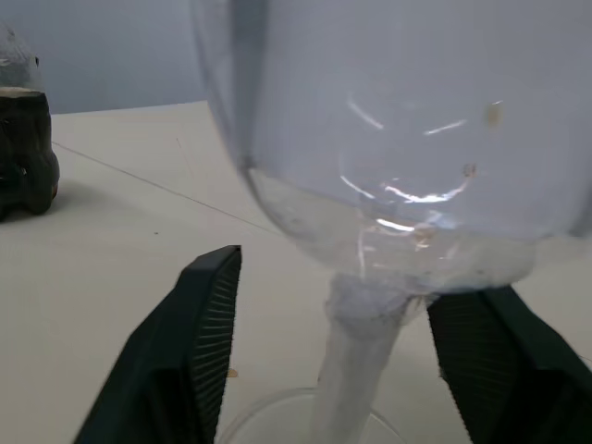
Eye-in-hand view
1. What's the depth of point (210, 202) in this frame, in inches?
Around 12.2 inches.
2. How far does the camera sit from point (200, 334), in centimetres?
The depth is 6.3 centimetres.
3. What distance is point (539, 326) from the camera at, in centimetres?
It's 6.6 centimetres away.
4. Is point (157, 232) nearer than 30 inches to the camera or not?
yep
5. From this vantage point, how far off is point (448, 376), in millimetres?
Estimated at 78 millimetres.
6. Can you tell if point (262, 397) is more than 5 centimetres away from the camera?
yep
